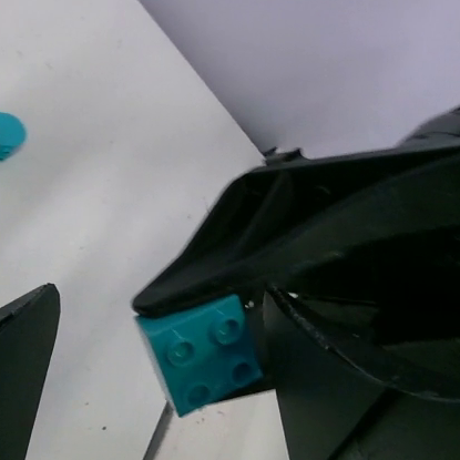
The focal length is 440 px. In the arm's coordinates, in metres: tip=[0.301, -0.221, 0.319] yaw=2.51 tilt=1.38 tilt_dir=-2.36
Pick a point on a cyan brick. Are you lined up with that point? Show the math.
Cyan brick: at (205, 357)
Going straight down, the gripper lands at: (159, 294)
Offset right in the picture ~ 0.011 m
Offset up in the picture ~ -0.022 m
Picture right, in the arm's axes = (cos(yaw), sin(yaw)) = (cos(2.51), sin(2.51)) = (-0.807, 0.590)
Picture up, in the arm's axes = (-sin(yaw), cos(yaw)) = (-0.590, -0.807)
Move = offset right * picture right + offset up * picture up = 0.011 * (-0.807, 0.590) + (-0.022) * (-0.590, -0.807) = (0.004, 0.024) m
Target = tip + move = (0.301, -0.221) + (0.004, 0.024) = (0.305, -0.197) m
Length of the move = sqrt(0.004**2 + 0.024**2) = 0.024 m
Lined up (within 0.02 m)? 0.024 >= 0.02, so no
